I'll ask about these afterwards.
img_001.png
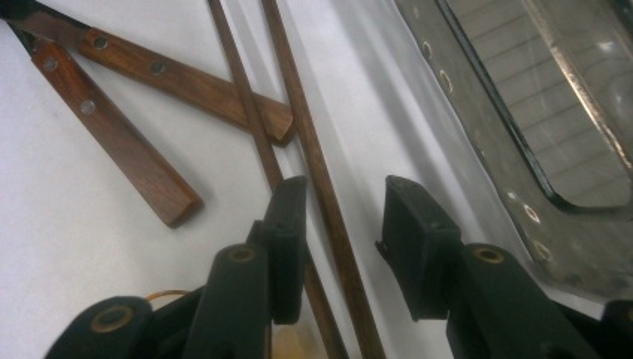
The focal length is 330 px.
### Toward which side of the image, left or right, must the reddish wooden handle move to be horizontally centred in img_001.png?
right

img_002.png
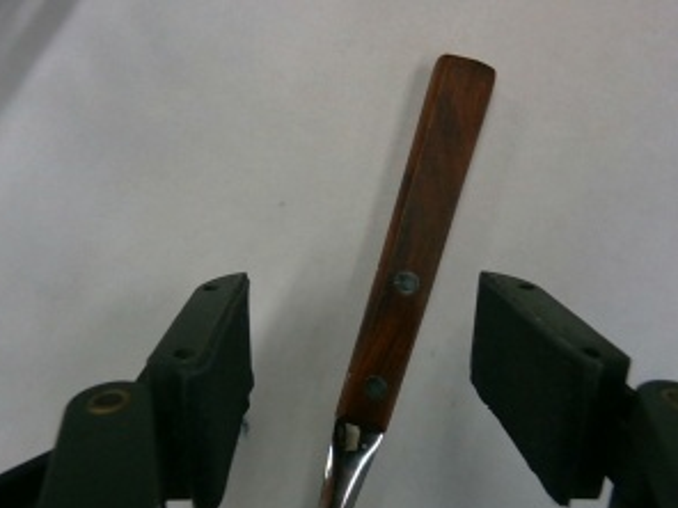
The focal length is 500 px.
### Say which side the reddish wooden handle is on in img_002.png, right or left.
right

